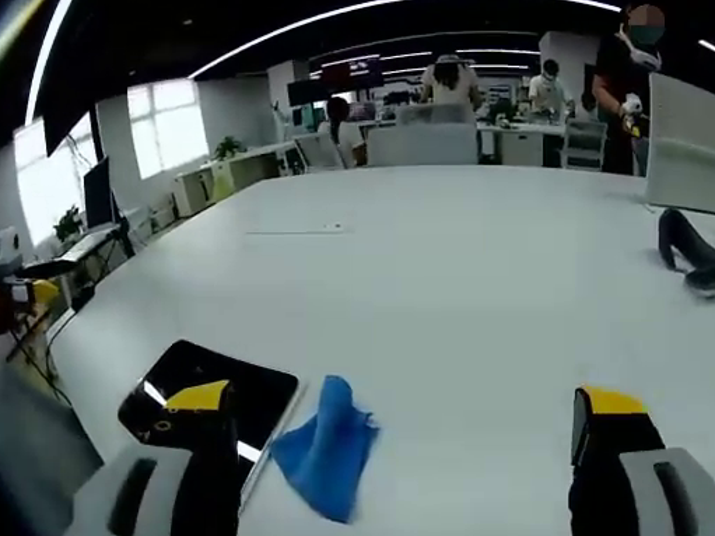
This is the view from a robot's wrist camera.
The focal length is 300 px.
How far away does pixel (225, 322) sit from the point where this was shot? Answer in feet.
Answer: 1.3
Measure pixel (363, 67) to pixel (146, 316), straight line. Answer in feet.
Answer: 8.8
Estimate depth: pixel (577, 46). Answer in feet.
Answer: 7.7
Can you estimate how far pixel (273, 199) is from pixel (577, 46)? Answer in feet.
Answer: 15.0
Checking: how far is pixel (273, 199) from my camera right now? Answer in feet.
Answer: 3.2
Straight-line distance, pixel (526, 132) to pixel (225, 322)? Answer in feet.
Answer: 8.9
